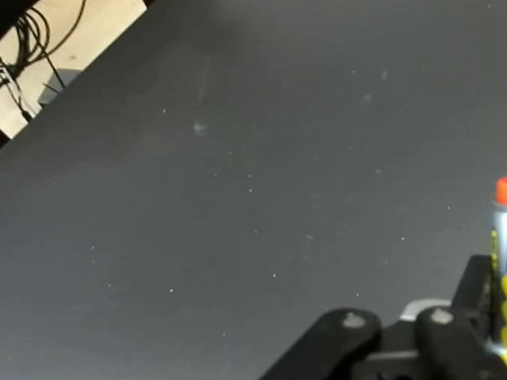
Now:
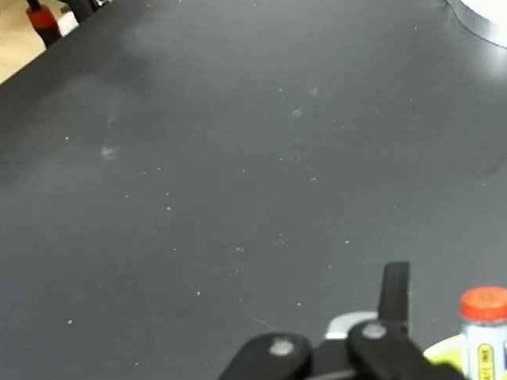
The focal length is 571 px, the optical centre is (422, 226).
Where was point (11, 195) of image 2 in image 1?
[120, 164]
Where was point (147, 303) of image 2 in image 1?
[232, 278]
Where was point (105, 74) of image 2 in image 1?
[196, 42]
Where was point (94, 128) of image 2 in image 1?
[187, 100]
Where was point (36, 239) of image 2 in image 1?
[142, 209]
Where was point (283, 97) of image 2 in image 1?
[356, 79]
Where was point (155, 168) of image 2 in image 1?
[239, 147]
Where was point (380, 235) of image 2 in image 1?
[433, 234]
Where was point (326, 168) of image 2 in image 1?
[391, 160]
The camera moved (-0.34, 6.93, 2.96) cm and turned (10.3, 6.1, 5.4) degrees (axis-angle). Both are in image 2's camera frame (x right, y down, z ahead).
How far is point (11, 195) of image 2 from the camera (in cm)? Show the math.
Match in image 1: (120, 164)
Lens distortion: small
With the camera's turn undone = (120, 164) rotated by (-10.3, -6.1, -5.4) degrees = (37, 300)
Parallax in y = 300 - 195 = 105 px
Pixels from centre = 300 - 226 = 74 px
Depth = (focal length * move down - pixels from centre * move ahead) / parallax = (571 * 6.93 - 74 * 2.96) / 105 = (3957.03 - 219.04) / 105 = 3737.99 / 105 = 35.6 cm
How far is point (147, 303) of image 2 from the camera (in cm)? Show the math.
Match in image 1: (232, 278)
Lens distortion: small
With the camera's turn undone = (232, 278) rotated by (-10.3, -6.1, -5.4) degrees = (164, 411)
Parallax in y = 411 - 303 = 108 px
Pixels from centre = 411 - 226 = 185 px
Depth = (focal length * move down - pixels from centre * move ahead) / parallax = (571 * 6.93 - 185 * 2.96) / 108 = (3957.03 - 547.6) / 108 = 3409.43 / 108 = 31.6 cm
